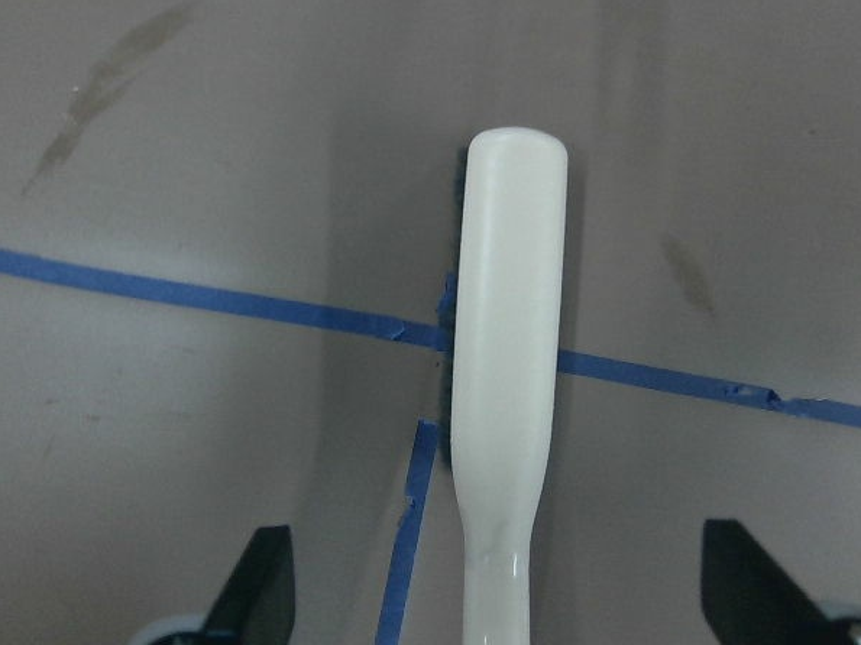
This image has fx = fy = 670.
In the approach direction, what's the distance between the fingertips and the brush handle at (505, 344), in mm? 89
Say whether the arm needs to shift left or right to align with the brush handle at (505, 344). right
